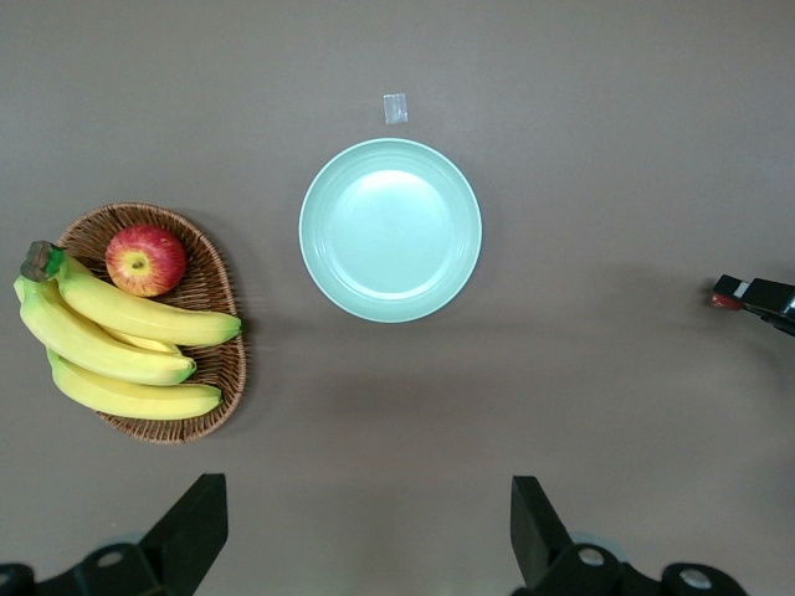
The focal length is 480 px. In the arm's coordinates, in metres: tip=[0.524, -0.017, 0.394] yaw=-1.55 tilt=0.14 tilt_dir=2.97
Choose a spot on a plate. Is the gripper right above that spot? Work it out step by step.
Plate: pixel (390, 230)
Spot straight below the gripper: (401, 282)
Offset right in the picture ≈ -0.011 m
Offset up in the picture ≈ 0.058 m
Picture right, in the arm's axes = (cos(yaw), sin(yaw)) = (cos(-1.55), sin(-1.55)) = (0.021, -1.000)
Picture up, in the arm's axes = (-sin(yaw), cos(yaw)) = (1.000, 0.021)
Move = offset right * picture right + offset up * picture up = -0.011 * (0.021, -1.000) + 0.058 * (1.000, 0.021) = (0.058, 0.012) m
New position = tip + move = (0.524, -0.017) + (0.058, 0.012) = (0.582, -0.005) m
Length of the move = sqrt(0.058^2 + 0.012^2) = 0.059 m
Lined up (within 0.02 m)? 0.059 >= 0.02, so no
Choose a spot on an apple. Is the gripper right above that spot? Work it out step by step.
Apple: pixel (144, 255)
Spot straight below the gripper: (401, 282)
Offset right in the picture ≈ -0.260 m
Offset up in the picture ≈ 0.041 m
Picture right, in the arm's axes = (cos(yaw), sin(yaw)) = (cos(-1.55), sin(-1.55)) = (0.021, -1.000)
Picture up, in the arm's axes = (-sin(yaw), cos(yaw)) = (1.000, 0.021)
Move = offset right * picture right + offset up * picture up = -0.260 * (0.021, -1.000) + 0.041 * (1.000, 0.021) = (0.036, 0.261) m
New position = tip + move = (0.524, -0.017) + (0.036, 0.261) = (0.560, 0.244) m
Length of the move = sqrt(0.036^2 + 0.261^2) = 0.263 m
Lined up (within 0.02 m)? 0.263 >= 0.02, so no
